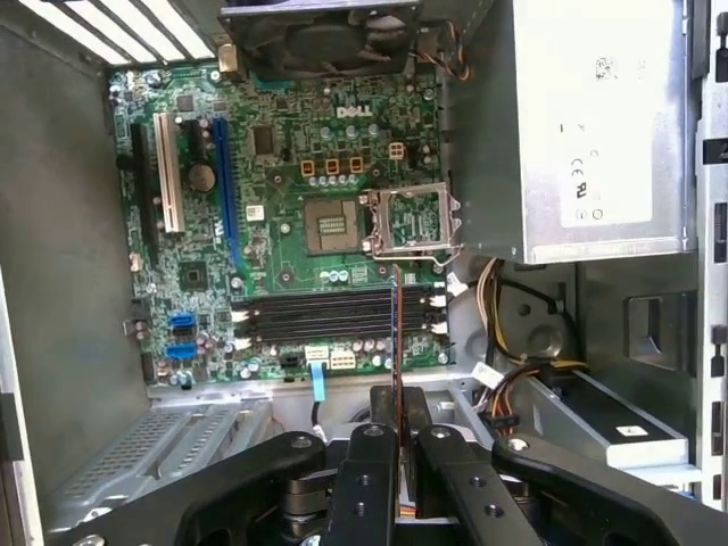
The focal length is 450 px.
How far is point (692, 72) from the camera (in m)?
0.198
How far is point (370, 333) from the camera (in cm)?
35.1
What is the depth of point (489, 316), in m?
0.354
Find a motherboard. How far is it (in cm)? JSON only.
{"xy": [273, 245], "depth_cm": 34.8}
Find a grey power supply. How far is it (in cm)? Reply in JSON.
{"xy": [580, 125], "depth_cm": 20.3}
